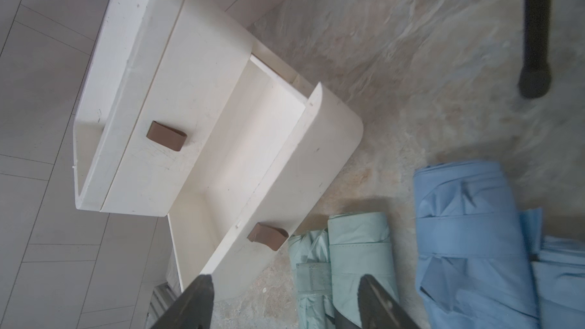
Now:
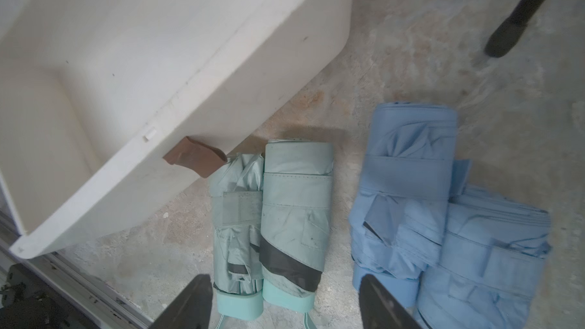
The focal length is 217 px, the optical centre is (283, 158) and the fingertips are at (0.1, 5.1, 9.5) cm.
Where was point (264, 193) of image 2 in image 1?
[331, 264]
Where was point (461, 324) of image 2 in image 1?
out of view
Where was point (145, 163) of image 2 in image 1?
[237, 242]
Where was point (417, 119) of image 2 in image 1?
[451, 178]
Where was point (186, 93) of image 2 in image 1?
[254, 197]
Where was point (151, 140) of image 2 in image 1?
[239, 227]
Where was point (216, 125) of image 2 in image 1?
[277, 212]
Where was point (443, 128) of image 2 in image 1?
[482, 181]
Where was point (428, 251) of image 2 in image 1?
[516, 324]
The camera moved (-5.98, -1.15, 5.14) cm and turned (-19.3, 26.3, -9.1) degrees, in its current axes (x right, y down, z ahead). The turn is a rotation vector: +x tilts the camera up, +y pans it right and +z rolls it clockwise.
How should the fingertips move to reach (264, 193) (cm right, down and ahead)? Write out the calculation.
In image 1: (331, 264)
Lens distortion: small
Without the rotation = (331, 264) rotated by (19.3, -26.3, 9.1) degrees = (219, 182)
Parallax in x = 219 - 264 = -45 px
Pixels from centre = 219 - 283 = -64 px
Depth = (focal length × move right - pixels from centre × move ahead) / parallax = (217 × (-5.98) - (-64) × 5.14) / (-45) = (-1297.66 - (-328.96)) / (-45) = -968.7 / (-45) = 21.5 cm
Right of the camera ≈ -1.9 cm
Down from the camera ≈ 3.2 cm
From the fingertips = (right, down, depth) - fingertips = (-1.9, 3.2, 21.5) - (0.1, 5.1, 9.5) = (-2.0, -1.9, 12.0) cm
If I closed now, would that point be between the fingertips? no
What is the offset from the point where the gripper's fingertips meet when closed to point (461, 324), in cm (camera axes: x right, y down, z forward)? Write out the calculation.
In image 1: out of view, so can't triangulate
Depth ≈ 16.7 cm
Right of the camera ≈ 13.8 cm
Down from the camera ≈ 11.9 cm
From the fingertips = (right, down, depth) - fingertips = (13.8, 11.9, 16.7) - (0.1, 5.1, 9.5) = (13.7, 6.8, 7.2) cm
If I closed now, would that point be between the fingertips? no
